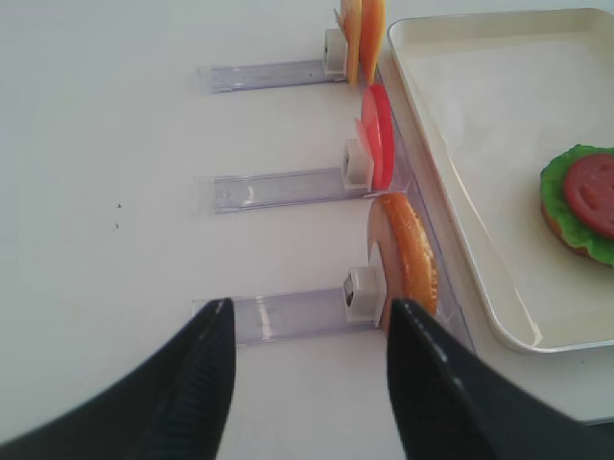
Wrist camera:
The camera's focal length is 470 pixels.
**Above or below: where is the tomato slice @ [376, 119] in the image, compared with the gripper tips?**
Above

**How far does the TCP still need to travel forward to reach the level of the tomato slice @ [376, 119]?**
23.3 cm

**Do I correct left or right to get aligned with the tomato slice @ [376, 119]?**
Right

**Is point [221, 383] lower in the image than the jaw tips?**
Yes

